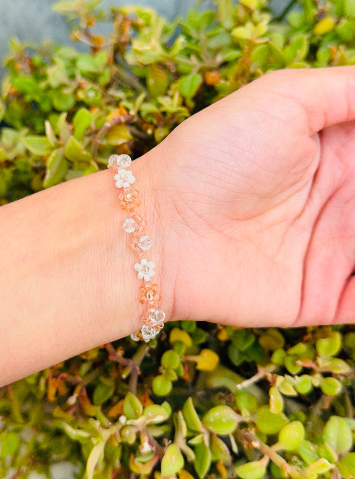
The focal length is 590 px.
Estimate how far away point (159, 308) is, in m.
0.19
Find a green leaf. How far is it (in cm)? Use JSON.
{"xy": [55, 168], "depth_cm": 18.4}
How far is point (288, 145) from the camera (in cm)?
18.5
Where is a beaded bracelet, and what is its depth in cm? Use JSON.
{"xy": [139, 248], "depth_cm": 18.5}
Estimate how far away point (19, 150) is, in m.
0.20
